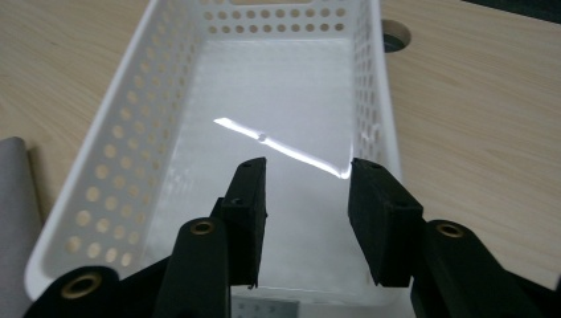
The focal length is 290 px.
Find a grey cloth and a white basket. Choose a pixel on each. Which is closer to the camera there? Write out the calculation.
Grey cloth: pixel (20, 219), depth ≈ 20.2 cm
White basket: pixel (248, 82), depth ≈ 27.2 cm
Depths: 20.2 < 27.2
Closer: grey cloth
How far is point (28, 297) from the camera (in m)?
0.174
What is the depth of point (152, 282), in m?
0.062
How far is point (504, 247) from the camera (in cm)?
18.4
